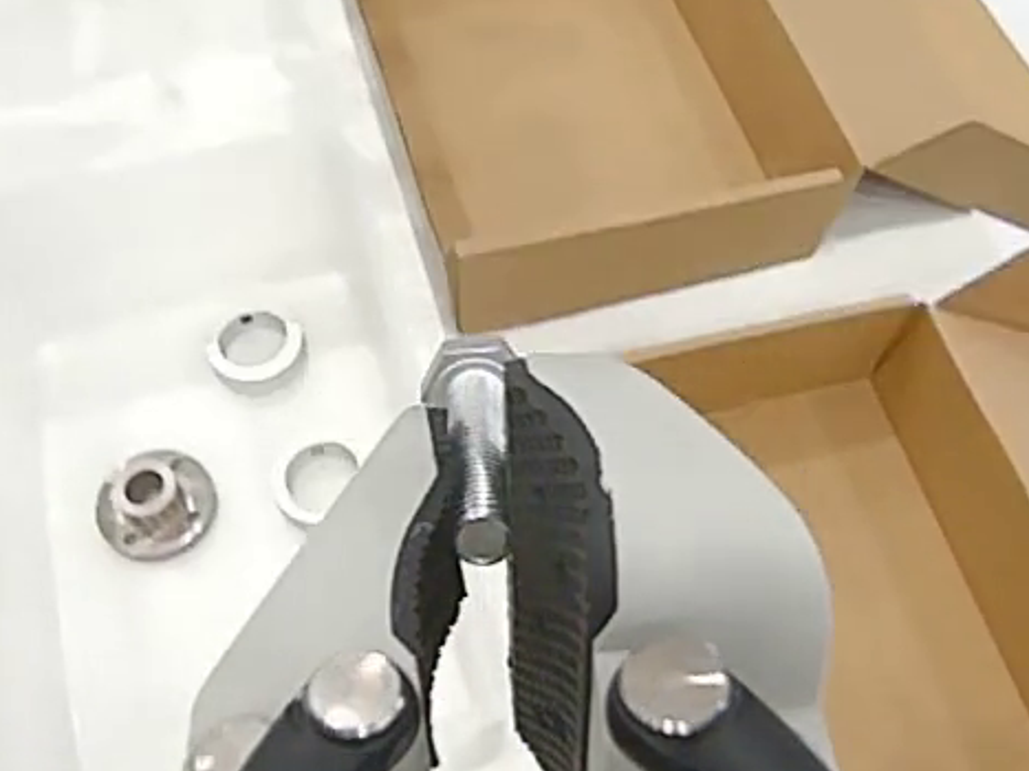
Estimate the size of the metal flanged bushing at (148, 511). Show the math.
Real size: about 5.4 cm
Edge pixels: (110, 543), (203, 468)
Apparent size = sqrt((203 - 110)^2 + (543 - 468)^2) = 119 px
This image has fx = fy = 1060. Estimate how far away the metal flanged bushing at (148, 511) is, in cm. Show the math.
Distance = focal length * real size / apparent size = 1060 * 5.4 / 119 = 48.1 cm
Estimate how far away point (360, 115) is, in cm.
64.0
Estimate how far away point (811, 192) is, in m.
0.54
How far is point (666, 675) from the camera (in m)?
0.09
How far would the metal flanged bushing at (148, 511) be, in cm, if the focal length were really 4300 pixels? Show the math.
Distance = focal length * real size / apparent size = 4300 * 5.4 / 119 = 195.1 cm
